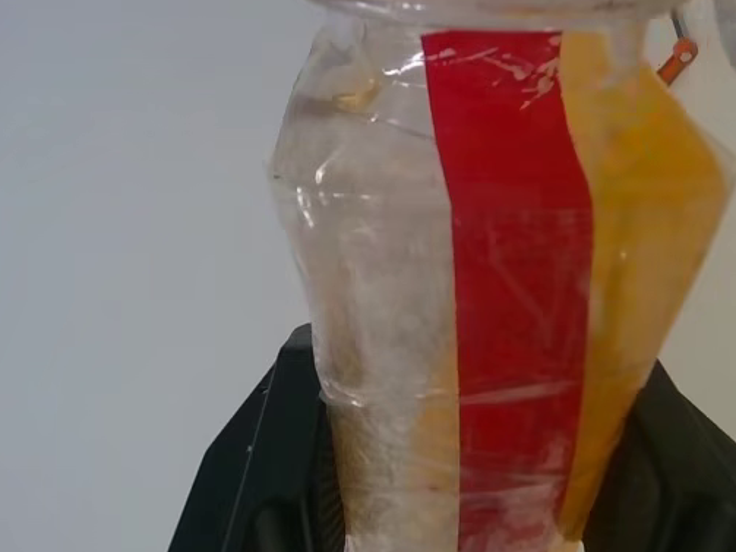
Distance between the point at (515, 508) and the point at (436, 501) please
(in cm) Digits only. 0.9
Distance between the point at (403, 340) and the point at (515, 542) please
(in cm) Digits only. 3.1
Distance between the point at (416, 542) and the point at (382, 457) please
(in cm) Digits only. 1.4
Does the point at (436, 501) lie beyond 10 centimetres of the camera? Nope.
